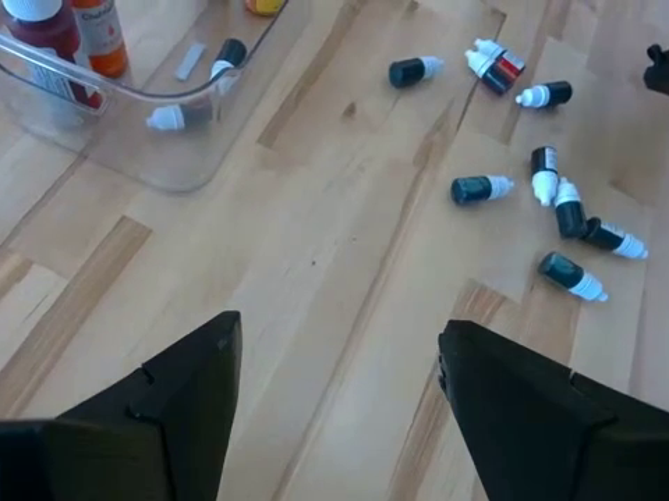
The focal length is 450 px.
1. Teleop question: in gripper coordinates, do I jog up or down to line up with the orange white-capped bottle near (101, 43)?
Up.
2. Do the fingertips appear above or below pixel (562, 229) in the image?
Below.
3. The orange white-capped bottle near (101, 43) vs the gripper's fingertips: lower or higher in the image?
Higher.
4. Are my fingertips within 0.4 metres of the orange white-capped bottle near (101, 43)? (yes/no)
Yes.
